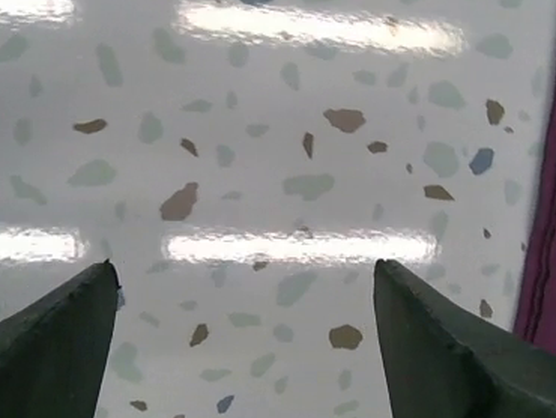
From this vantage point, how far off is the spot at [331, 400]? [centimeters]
31.9
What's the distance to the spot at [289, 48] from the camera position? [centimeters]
27.1
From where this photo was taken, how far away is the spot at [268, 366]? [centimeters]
30.6
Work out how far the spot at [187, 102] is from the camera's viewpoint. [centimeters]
26.6
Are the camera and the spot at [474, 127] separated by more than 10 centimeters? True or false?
True.
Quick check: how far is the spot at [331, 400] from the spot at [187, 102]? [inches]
6.9
